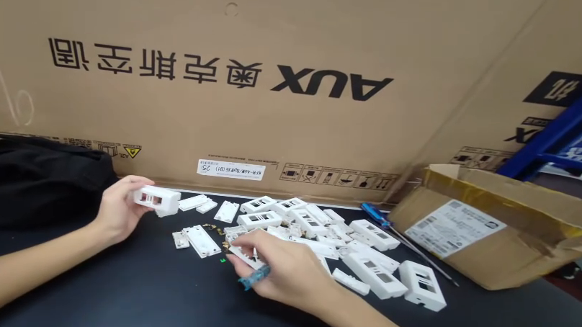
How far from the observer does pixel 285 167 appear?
0.512m

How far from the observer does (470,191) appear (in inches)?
18.37

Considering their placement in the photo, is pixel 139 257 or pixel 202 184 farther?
pixel 202 184

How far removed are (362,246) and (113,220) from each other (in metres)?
0.417

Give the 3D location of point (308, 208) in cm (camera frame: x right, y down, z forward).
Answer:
(3.4, 13.0, 52.9)

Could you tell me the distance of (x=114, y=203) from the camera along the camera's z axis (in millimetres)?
237

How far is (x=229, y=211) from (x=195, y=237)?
0.117 metres

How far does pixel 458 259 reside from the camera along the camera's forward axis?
48.6 cm

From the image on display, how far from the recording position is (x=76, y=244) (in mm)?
200

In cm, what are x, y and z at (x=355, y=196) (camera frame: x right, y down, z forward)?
(14.0, 10.7, 61.6)

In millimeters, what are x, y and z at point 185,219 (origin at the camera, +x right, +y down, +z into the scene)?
(-188, 135, 376)

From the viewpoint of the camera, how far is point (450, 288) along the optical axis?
43.8 centimetres

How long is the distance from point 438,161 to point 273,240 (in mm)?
475

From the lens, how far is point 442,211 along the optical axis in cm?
50.6

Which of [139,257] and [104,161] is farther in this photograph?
[104,161]

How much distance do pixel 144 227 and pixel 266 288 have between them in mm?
230

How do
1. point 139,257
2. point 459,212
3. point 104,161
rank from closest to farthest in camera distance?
point 139,257 → point 104,161 → point 459,212

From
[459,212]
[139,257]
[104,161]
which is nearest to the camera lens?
[139,257]

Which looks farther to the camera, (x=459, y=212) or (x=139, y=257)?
(x=459, y=212)

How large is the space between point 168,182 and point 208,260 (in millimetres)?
262

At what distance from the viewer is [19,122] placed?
0.314 metres

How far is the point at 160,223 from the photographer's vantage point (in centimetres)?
34.5

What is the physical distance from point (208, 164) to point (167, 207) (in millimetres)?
202
